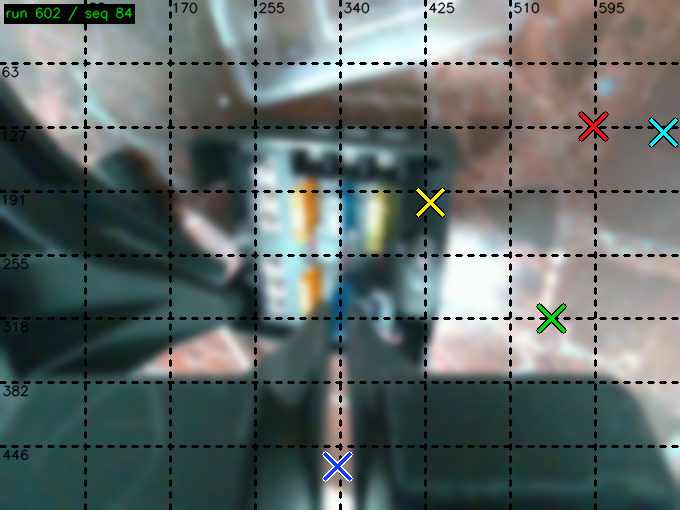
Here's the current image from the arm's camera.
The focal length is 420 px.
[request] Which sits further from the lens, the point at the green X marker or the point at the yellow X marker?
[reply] The point at the green X marker
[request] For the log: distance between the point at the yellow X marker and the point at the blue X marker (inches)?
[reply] ~3.4 in
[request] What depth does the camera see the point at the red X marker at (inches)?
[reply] ~5.1 in
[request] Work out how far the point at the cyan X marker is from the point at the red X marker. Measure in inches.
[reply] ~0.7 in
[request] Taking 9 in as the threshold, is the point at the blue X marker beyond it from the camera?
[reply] No
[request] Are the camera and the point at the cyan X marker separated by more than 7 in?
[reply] No
